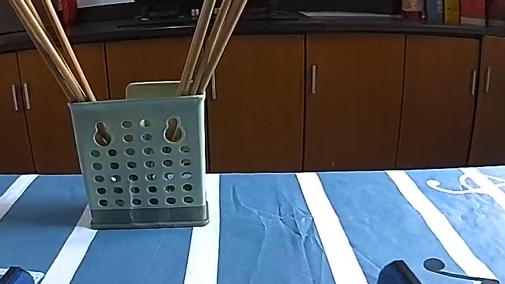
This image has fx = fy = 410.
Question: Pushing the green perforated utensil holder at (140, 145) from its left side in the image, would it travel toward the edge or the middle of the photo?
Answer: the middle

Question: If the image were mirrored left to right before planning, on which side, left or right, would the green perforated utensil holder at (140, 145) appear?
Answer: right

